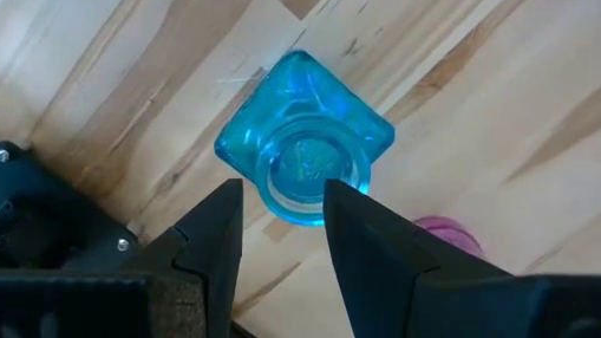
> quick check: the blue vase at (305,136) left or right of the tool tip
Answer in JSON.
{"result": "right"}
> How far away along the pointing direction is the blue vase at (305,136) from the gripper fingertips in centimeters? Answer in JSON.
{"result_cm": 4.8}
